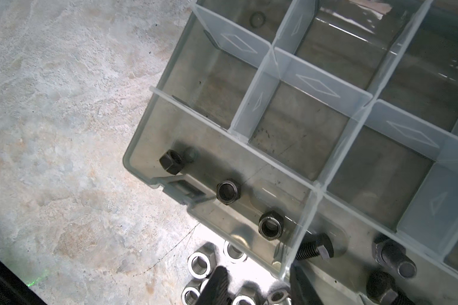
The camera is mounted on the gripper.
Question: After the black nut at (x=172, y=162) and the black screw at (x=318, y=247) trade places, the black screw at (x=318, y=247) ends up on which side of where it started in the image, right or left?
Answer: Left

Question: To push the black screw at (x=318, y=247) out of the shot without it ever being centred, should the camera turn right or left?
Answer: Left

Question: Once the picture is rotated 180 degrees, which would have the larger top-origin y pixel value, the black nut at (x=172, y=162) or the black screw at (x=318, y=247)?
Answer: The black nut

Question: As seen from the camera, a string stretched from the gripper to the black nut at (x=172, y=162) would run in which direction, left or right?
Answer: Left

